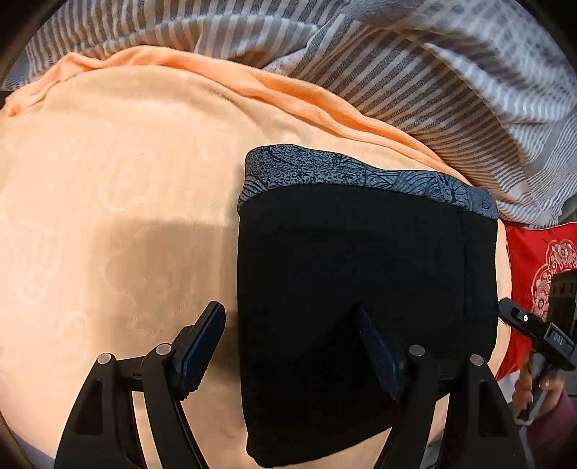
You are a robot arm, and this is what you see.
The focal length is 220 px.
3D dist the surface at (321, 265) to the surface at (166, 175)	0.121 meters.
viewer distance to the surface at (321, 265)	0.111 meters.
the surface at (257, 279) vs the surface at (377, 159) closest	The surface at (257, 279).
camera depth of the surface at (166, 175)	0.133 meters.
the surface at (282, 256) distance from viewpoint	0.113 meters.
